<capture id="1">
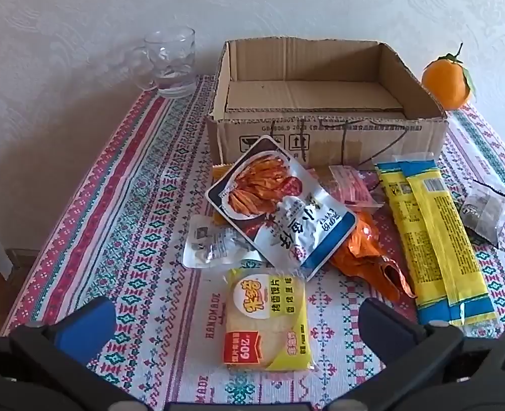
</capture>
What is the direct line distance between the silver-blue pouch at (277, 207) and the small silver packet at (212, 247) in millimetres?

65

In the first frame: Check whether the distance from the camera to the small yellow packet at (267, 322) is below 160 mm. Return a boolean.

false

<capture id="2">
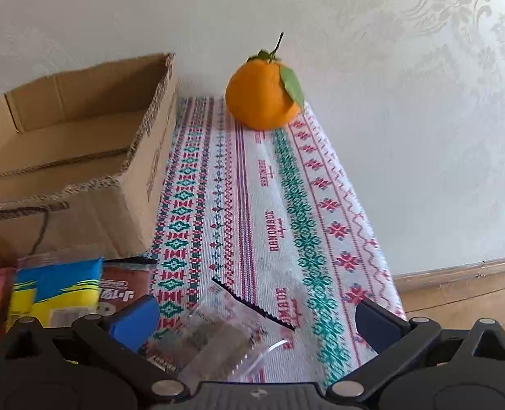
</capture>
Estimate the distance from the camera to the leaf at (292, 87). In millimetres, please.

302

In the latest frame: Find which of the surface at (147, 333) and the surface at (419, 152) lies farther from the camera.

surface at (419, 152)

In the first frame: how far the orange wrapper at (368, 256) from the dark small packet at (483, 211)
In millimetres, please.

158

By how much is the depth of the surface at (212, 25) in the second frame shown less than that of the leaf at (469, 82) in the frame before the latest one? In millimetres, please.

152

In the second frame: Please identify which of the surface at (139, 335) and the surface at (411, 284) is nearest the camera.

surface at (139, 335)

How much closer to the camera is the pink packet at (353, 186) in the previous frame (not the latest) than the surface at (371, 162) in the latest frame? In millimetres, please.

167

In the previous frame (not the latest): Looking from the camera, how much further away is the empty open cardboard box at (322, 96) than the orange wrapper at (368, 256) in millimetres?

246

